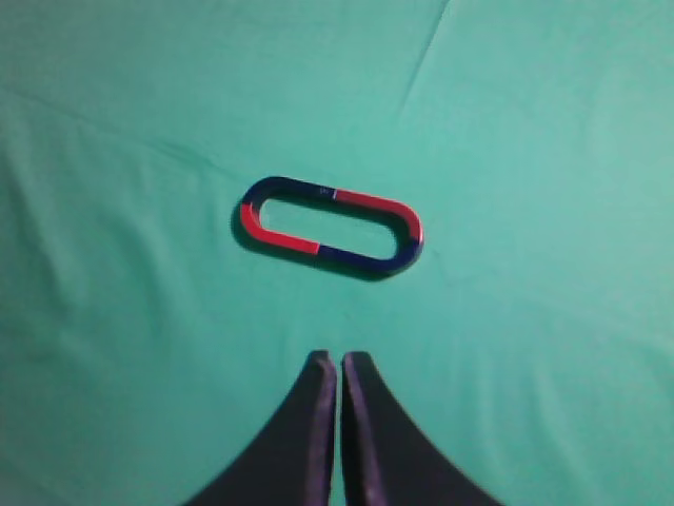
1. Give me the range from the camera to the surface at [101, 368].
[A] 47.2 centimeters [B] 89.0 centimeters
A
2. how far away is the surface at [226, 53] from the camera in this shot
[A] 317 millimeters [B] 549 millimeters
B
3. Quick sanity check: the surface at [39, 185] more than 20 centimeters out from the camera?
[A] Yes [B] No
A
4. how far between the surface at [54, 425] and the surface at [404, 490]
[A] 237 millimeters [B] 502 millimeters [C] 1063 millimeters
B
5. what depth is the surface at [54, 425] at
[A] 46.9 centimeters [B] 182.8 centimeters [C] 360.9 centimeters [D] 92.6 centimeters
A
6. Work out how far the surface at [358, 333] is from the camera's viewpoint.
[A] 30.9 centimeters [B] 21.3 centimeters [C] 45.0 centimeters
C
